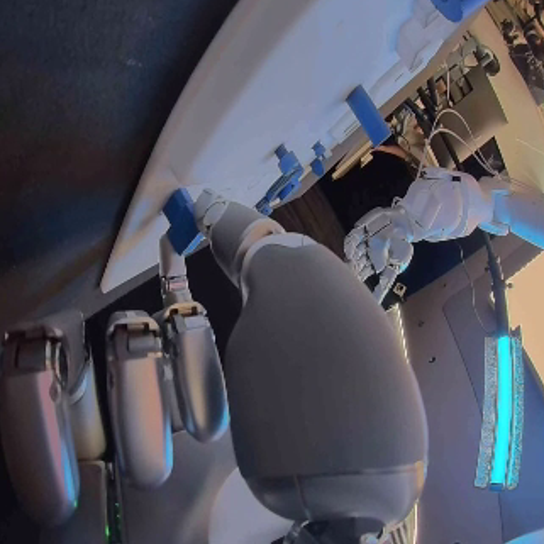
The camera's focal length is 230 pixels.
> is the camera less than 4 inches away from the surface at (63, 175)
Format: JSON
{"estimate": true}
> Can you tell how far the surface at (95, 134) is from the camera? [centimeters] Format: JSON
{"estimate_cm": 6}
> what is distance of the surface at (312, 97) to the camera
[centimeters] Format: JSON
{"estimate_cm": 11}
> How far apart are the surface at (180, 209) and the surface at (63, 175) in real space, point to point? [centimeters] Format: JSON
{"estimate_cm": 7}
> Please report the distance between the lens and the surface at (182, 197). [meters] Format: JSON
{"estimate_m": 0.12}
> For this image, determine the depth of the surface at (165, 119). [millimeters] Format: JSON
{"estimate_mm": 81}
